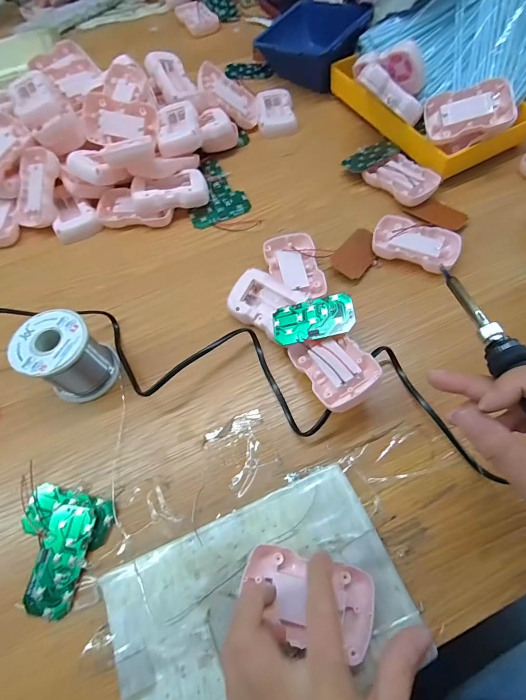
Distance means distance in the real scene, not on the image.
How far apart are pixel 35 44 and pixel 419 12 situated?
1.906ft

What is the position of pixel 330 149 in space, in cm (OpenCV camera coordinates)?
(9.3, -26.9, 48.8)

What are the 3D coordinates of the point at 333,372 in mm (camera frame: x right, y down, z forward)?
(60, 19, 297)

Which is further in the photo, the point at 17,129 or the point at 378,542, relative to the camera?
the point at 17,129

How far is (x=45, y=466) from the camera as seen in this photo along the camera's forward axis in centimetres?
32.6

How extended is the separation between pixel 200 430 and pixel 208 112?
1.351 feet

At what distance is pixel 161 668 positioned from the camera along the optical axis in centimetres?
24.7

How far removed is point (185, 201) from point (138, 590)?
383 mm

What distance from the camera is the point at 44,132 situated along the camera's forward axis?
1.469 ft

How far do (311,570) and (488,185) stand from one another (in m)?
0.468

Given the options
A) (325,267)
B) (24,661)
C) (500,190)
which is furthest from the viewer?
(500,190)

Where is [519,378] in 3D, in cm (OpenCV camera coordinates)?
(13.1, 1.5, 17.8)

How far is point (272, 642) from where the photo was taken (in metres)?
0.198

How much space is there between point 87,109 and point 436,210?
43.6 centimetres

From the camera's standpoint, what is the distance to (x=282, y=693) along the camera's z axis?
183 millimetres

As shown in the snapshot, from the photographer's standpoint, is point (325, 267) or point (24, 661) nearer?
point (24, 661)

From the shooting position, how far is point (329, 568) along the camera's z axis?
219mm

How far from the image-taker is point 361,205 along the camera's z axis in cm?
43.5

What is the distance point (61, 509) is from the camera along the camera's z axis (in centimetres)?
30.5

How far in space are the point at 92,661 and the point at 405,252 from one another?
430 millimetres

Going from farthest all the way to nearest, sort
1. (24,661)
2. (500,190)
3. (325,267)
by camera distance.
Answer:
(500,190), (325,267), (24,661)

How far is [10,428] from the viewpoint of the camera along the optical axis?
356 millimetres
